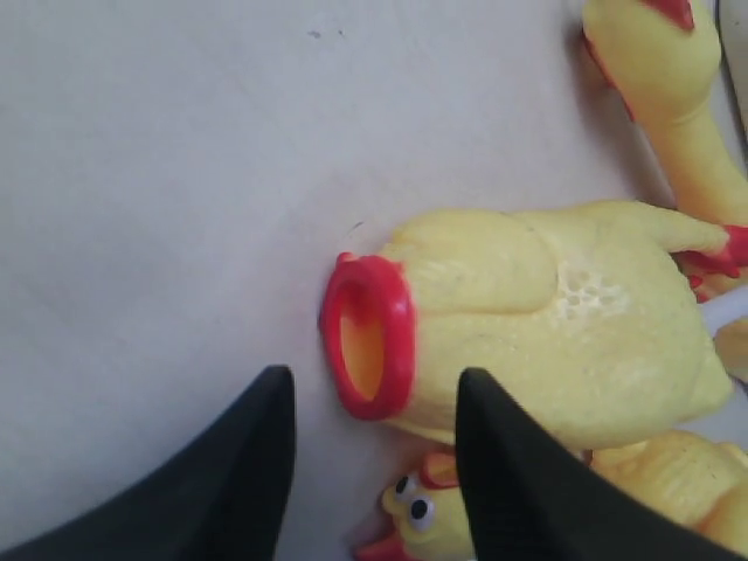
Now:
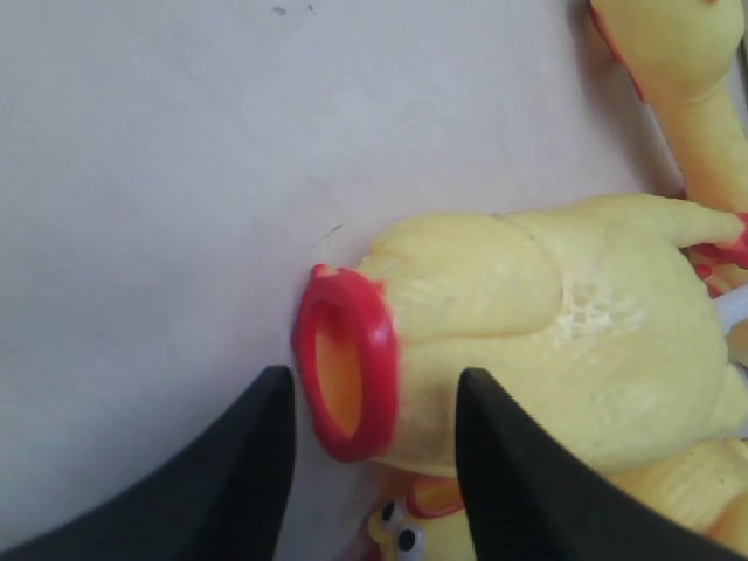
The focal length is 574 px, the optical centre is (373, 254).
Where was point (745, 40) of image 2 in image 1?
[732, 71]
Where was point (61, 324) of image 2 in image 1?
[129, 291]
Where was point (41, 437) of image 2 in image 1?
[107, 389]
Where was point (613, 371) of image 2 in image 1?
[602, 348]
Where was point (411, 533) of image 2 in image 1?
[424, 503]
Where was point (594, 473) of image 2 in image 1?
on the gripper
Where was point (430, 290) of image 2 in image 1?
[443, 270]
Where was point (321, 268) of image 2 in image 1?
[347, 255]
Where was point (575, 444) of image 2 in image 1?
[569, 412]
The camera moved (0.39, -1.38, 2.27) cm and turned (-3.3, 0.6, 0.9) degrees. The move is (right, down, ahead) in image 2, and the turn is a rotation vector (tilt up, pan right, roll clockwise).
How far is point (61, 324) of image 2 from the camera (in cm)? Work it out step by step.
In image 1: (129, 291)
Lens distortion: small
Without the rotation = (129, 291) rotated by (3.3, -0.6, -0.9) degrees = (123, 262)
Parallax in x = 123 − 61 = 62 px
Pixels from centre = 123 − 373 = -250 px
Depth = (focal length × move right − pixels from centre × move ahead) ÷ parallax = (574 × 0.39 − (-250) × 2.27) ÷ 62 = (223.86 − (-567.5)) ÷ 62 = 791.36 ÷ 62 = 12.8 cm
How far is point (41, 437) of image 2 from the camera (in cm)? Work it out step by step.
In image 1: (107, 389)
Lens distortion: small
Without the rotation = (107, 389) rotated by (3.3, -0.6, -0.9) degrees = (105, 359)
Parallax in y = 359 − 437 = -78 px
Pixels from centre = 359 − 254 = 105 px
Depth = (focal length × move down − pixels from centre × move ahead) ÷ parallax = (574 × (-1.38) − 105 × 2.27) ÷ (-78) = (-792.12 − 238.35) ÷ (-78) = -1030.47 ÷ (-78) = 13.2 cm
